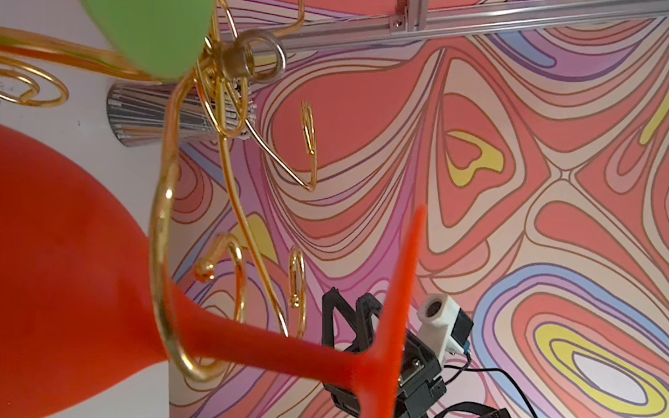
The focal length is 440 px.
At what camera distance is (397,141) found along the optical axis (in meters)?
0.779

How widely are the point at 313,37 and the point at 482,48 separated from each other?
0.971 ft

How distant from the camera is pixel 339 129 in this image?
79.8cm

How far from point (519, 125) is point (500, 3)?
19.4 cm

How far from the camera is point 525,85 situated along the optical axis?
2.493 ft

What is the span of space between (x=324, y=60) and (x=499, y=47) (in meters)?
0.308

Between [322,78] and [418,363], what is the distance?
1.881 feet

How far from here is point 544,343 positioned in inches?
27.51

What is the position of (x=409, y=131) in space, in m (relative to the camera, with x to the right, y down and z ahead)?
(0.132, -0.125, 0.778)

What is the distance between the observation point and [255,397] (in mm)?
759

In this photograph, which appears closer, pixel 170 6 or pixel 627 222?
pixel 170 6

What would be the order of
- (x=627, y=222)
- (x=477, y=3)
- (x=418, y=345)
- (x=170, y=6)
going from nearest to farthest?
(x=170, y=6) → (x=418, y=345) → (x=627, y=222) → (x=477, y=3)

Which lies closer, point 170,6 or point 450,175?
point 170,6

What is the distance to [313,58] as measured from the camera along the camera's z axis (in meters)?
0.822

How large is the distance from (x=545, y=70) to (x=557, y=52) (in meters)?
0.035

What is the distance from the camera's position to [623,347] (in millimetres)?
680

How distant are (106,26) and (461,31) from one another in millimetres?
790

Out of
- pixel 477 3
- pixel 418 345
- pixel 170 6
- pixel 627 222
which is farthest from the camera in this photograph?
pixel 477 3

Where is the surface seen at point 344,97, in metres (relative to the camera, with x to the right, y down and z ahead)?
(0.020, -0.185, 0.804)

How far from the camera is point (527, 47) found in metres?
0.770

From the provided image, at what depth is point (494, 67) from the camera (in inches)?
30.42

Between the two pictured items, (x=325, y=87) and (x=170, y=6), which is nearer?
(x=170, y=6)

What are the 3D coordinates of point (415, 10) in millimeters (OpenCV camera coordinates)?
(131, -295, 724)
